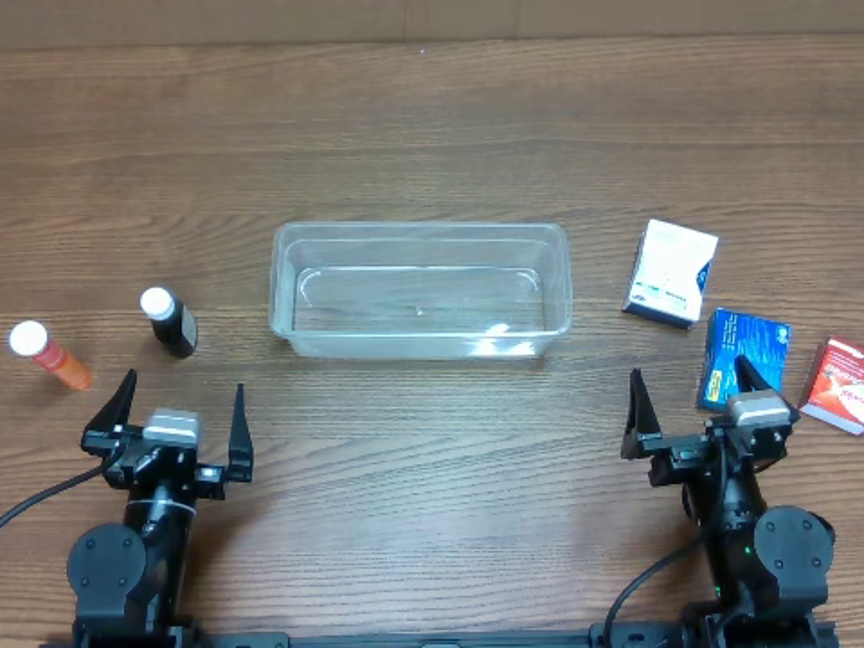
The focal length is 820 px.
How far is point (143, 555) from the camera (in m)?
0.590
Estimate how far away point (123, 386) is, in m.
0.730
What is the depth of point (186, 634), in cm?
65.7
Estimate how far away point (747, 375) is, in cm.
73.5
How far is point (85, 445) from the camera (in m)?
0.691
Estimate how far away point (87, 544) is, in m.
0.593
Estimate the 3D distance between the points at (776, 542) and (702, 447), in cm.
11.3
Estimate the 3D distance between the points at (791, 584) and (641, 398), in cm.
19.8
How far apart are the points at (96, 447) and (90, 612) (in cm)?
16.1
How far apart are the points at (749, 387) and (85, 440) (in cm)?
58.5
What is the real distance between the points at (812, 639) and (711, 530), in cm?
10.6
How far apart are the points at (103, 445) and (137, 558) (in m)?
0.133
